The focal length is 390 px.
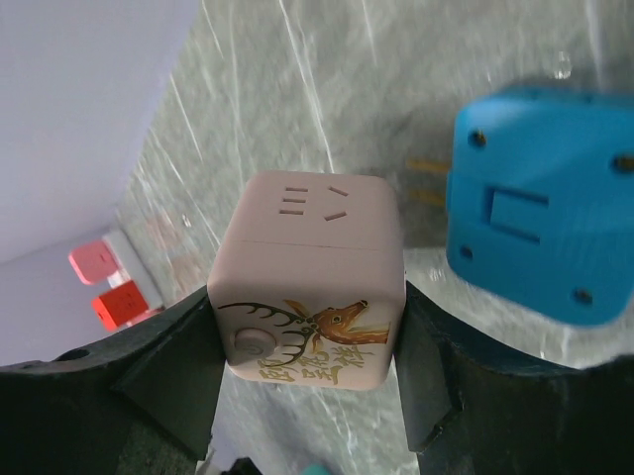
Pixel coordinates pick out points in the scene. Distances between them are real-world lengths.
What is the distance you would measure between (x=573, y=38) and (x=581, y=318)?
0.249 ft

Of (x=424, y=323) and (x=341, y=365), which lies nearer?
(x=424, y=323)

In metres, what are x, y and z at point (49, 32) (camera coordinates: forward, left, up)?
(0.184, 0.132, 0.097)

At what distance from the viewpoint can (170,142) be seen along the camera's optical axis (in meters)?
0.330

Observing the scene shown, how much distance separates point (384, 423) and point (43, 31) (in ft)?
0.974

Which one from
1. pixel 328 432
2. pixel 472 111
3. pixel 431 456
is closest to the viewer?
pixel 431 456

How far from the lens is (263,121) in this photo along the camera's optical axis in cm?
21.5

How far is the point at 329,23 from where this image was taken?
0.151m

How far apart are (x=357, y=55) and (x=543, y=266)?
0.100 metres

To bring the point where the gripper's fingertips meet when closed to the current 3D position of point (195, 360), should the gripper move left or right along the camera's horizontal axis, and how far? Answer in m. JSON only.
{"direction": "left", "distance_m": 0.030}

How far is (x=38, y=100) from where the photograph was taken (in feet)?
0.777

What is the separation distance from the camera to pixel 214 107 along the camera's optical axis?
248mm

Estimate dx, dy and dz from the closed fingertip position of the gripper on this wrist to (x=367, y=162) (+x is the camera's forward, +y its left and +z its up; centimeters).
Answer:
(2.1, -2.4, 5.0)

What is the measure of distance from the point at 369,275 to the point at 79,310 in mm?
862

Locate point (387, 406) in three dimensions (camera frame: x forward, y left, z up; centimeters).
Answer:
(25.2, -4.1, -11.1)

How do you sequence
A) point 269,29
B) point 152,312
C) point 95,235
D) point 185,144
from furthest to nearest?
point 95,235 > point 152,312 > point 185,144 > point 269,29

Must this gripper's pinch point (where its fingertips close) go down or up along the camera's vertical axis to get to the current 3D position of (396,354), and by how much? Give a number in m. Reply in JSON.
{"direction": "down", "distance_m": 0.021}

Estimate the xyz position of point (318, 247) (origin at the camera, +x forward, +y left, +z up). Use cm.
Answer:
(11.7, 0.2, -0.4)

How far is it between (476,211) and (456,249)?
1.8 cm

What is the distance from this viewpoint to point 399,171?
0.158 m

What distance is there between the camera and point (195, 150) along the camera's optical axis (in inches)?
11.74

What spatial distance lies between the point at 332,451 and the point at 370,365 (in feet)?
0.976

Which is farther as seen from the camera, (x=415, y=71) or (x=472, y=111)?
(x=415, y=71)

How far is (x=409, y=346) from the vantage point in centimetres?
11.1

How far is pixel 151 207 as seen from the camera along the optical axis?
0.470m

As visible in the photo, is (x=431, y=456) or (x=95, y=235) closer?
(x=431, y=456)

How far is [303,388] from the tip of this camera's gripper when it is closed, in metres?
0.236
